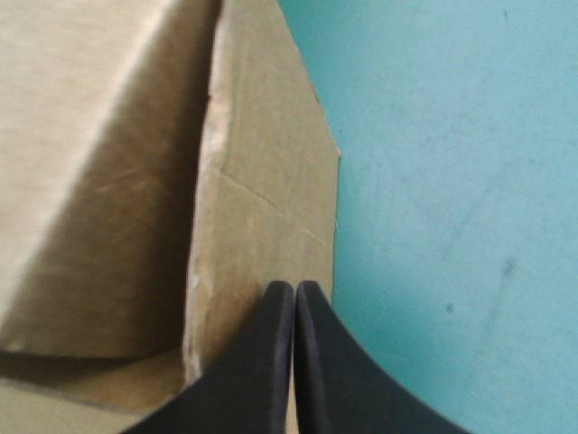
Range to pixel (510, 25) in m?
roughly 0.257 m
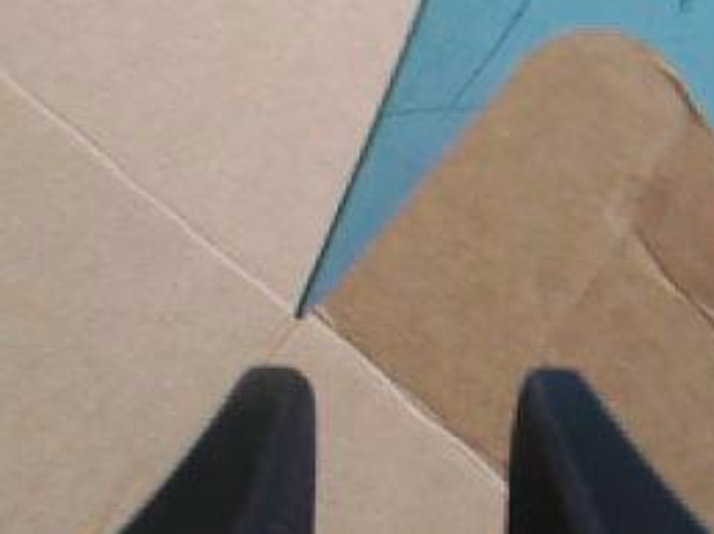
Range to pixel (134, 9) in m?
roughly 0.294 m
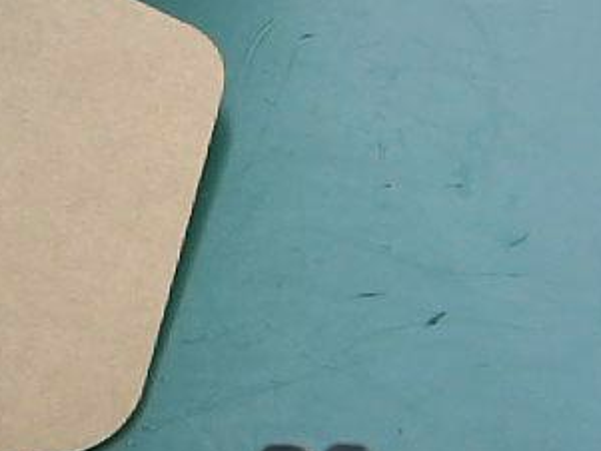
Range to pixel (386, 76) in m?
roughly 0.293 m
